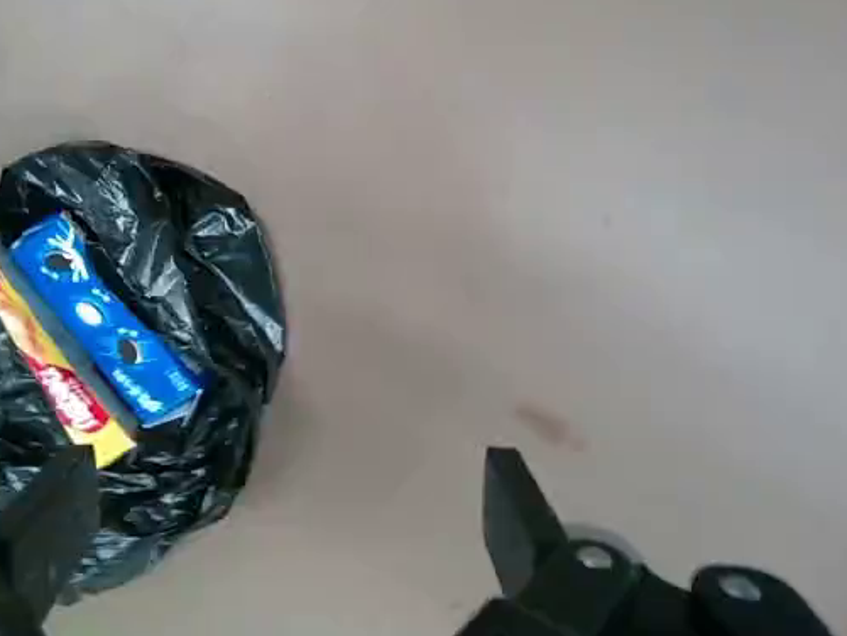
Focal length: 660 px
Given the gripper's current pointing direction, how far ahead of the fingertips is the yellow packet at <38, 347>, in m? The fingertips would draw even with the yellow packet at <38, 347> after a forward move of 0.306 meters.
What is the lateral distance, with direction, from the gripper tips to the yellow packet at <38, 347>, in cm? To be in line with the yellow packet at <38, 347>, the fingertips should slide 20.7 centimeters to the left.
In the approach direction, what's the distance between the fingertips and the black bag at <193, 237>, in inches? In the gripper's forward direction, the gap from the tips to the black bag at <193, 237> measures 13.7 inches.
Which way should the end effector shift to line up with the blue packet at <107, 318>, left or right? From the hand's current position, the blue packet at <107, 318> is to the left.
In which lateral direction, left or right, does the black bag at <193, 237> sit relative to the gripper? To bring the tool in line with the black bag at <193, 237>, nudge it left.
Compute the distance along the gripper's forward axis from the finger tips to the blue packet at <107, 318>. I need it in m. Counting only the direction the gripper points, the blue packet at <107, 318> is ahead of the jaw tips by 0.339 meters.
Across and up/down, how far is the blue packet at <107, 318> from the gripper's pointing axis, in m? The alignment correction needed for the blue packet at <107, 318> in the gripper frame is 0.167 meters to the left and 0.050 meters down.
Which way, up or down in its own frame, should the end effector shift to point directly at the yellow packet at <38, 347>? In the gripper's frame, pointing straight at the yellow packet at <38, 347> requires the gripper to move down.
